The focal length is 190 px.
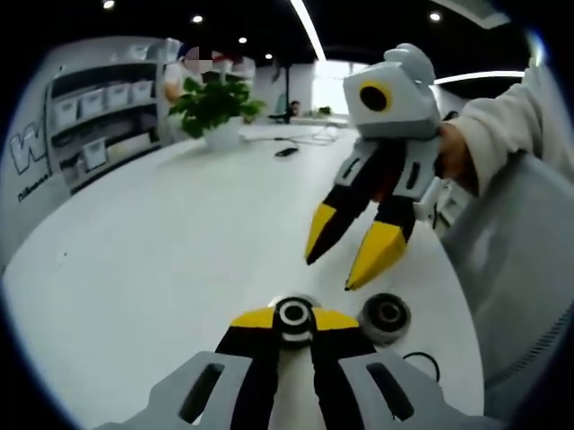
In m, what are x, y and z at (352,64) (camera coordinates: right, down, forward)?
(1.627, -4.112, 3.616)

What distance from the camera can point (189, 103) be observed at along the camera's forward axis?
0.505 m

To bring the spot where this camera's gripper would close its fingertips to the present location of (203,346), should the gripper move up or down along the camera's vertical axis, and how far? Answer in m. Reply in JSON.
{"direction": "down", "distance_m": 0.036}

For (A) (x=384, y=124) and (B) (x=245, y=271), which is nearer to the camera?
(A) (x=384, y=124)

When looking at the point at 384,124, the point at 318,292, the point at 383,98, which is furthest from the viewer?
the point at 318,292

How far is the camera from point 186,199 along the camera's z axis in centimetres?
30.9

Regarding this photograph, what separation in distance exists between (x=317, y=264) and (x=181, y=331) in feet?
0.466

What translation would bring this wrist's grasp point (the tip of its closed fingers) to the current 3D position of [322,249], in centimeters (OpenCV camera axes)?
(2.1, -3.5, 3.5)

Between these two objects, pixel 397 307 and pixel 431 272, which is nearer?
pixel 397 307

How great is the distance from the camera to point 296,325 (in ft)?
0.375

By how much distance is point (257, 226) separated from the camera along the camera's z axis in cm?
24.3

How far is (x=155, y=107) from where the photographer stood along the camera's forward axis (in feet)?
5.972

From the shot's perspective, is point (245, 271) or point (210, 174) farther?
point (210, 174)

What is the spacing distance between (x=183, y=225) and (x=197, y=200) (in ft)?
0.257

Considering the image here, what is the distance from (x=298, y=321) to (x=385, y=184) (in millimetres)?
140

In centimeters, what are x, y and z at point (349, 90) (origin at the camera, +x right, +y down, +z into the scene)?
(4.6, -10.3, 12.1)

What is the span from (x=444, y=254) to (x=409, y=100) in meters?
0.201

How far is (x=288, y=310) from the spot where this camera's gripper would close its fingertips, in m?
0.013

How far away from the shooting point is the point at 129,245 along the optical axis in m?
0.193

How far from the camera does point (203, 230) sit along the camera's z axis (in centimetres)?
23.1

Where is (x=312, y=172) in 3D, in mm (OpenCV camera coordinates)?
(48, -108, 424)

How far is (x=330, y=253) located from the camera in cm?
20.1

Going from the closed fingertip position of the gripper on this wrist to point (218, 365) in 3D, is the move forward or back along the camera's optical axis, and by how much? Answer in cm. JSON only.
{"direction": "back", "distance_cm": 6.6}

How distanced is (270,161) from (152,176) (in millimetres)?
359

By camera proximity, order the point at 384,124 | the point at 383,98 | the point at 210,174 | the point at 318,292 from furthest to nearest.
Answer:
1. the point at 210,174
2. the point at 318,292
3. the point at 384,124
4. the point at 383,98

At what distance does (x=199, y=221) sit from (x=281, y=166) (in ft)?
0.909

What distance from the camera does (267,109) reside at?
4.468m
